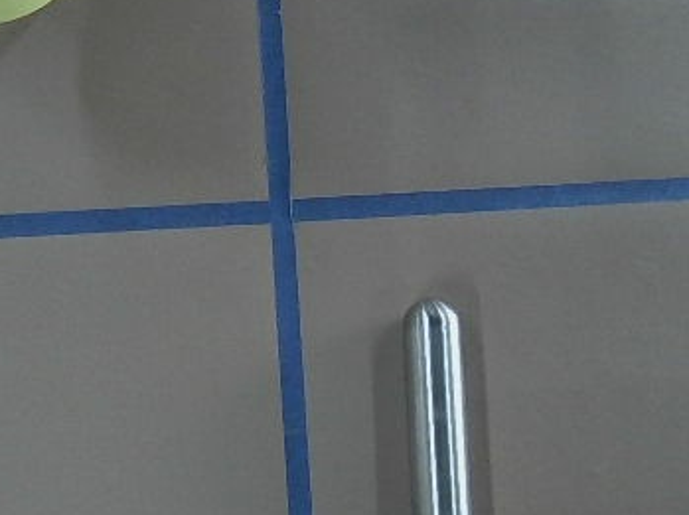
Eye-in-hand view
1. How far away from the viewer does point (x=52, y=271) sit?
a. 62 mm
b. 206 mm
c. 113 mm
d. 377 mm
d
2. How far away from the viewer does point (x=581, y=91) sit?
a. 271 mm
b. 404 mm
b
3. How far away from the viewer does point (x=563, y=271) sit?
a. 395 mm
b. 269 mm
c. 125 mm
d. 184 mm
a
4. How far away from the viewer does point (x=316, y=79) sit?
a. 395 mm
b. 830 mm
a
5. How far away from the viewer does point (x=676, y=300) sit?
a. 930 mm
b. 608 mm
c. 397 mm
c
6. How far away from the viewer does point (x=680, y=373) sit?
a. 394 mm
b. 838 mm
a
